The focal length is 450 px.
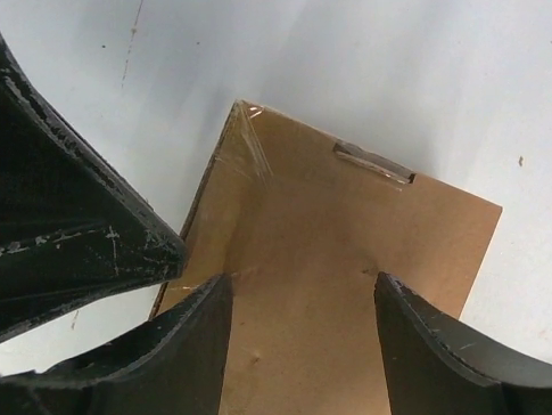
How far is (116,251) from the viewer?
0.458 feet

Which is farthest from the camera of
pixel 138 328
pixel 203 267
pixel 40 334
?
pixel 40 334

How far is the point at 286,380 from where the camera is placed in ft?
0.538

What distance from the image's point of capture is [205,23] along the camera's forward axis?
0.735 feet

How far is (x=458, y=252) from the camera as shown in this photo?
0.540 ft

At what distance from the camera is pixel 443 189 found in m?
0.165

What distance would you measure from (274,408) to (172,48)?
167mm

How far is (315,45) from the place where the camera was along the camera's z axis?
22.4 centimetres

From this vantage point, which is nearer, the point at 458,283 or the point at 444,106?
the point at 458,283

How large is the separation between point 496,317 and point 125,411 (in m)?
0.209

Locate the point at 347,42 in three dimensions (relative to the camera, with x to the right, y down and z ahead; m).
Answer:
(0.035, -0.080, 0.224)

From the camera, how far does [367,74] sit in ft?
0.736

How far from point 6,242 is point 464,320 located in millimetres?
200

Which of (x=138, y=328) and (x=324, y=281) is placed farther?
(x=324, y=281)

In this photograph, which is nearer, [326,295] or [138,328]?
[138,328]

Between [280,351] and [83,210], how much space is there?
83 millimetres

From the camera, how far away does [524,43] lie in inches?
8.83

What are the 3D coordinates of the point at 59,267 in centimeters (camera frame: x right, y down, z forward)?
(-5.9, 1.6, 12.8)

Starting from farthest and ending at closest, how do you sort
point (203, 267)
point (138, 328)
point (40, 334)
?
point (40, 334)
point (203, 267)
point (138, 328)

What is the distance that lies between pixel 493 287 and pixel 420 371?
0.159 meters

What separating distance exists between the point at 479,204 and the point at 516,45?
4.31 inches

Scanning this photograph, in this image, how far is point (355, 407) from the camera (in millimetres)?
164

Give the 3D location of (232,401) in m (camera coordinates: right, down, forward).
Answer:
(-0.015, 0.070, 0.163)
